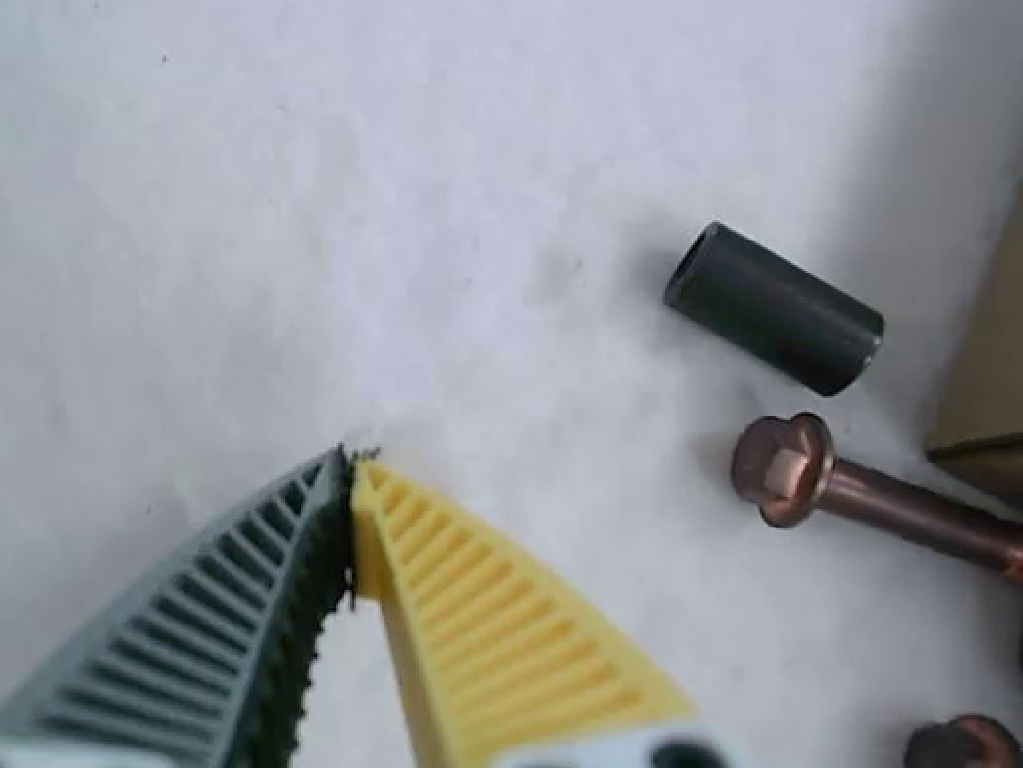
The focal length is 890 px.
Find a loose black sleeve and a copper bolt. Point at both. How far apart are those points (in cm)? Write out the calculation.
Loose black sleeve: pixel (772, 309), depth ≈ 15.6 cm
Copper bolt: pixel (869, 493), depth ≈ 15.2 cm
Difference across the image ≈ 3.4 cm
Depth difference = 15.6 − 15.2 = 0.4 cm
Distance = √(difference across the image² + depth difference²) = √(3.4² + 0.4²) = 3.4 cm
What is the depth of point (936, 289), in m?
0.172
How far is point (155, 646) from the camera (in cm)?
9.1
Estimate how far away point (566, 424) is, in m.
0.163
